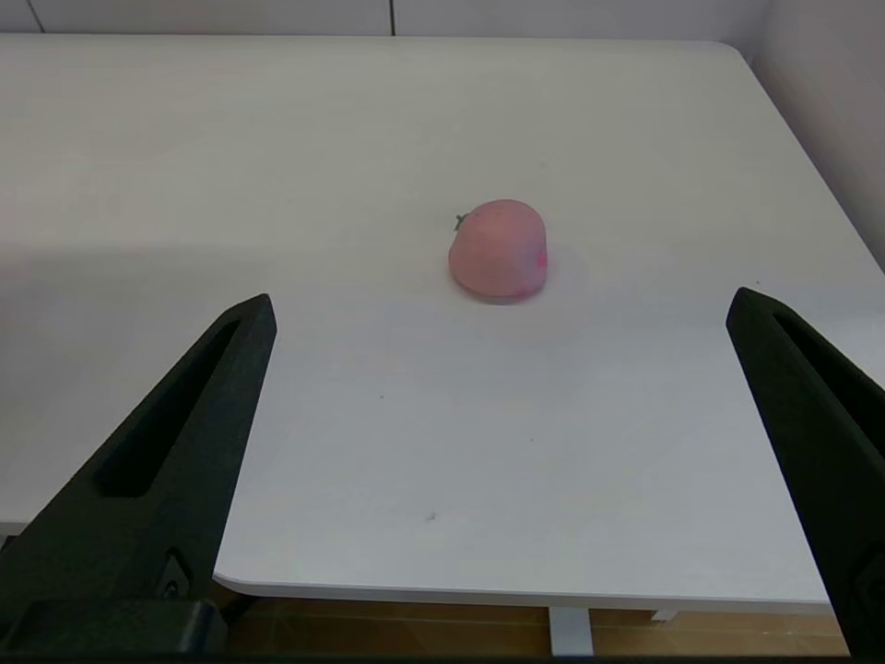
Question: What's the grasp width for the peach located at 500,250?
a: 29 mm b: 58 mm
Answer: b

